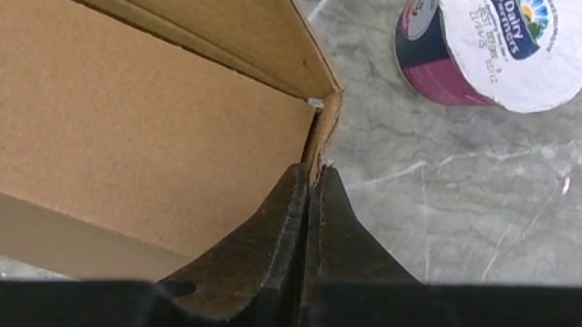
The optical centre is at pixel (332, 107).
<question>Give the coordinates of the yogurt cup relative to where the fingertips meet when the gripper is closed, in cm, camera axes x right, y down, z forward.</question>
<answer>(7.0, -4.7, 7.5)</answer>
